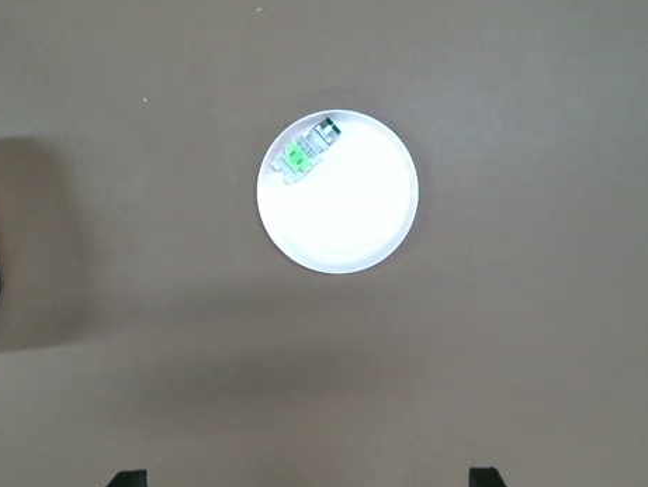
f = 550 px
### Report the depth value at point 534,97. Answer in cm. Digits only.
61.8

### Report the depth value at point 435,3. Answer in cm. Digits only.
61.9

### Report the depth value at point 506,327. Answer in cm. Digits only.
64.1

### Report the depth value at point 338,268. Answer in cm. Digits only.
63.8

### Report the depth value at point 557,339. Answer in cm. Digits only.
63.7

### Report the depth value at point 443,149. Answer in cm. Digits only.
63.1

